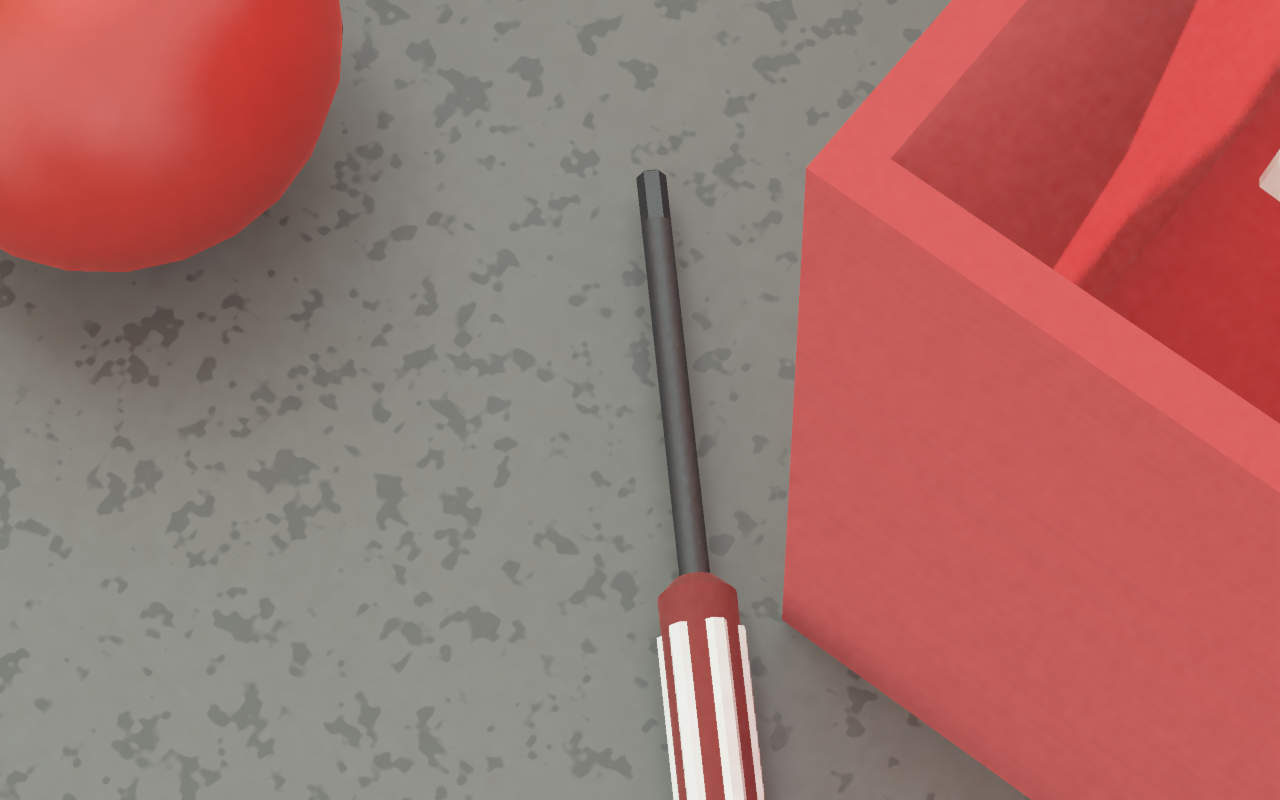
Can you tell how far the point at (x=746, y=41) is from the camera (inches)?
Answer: 32.2
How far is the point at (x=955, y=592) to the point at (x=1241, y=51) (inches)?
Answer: 4.9
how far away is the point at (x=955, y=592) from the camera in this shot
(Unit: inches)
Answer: 27.7
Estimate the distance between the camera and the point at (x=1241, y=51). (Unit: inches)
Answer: 30.1
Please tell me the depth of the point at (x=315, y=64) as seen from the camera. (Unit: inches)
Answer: 30.0
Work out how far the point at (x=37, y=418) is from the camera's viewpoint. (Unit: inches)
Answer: 31.0
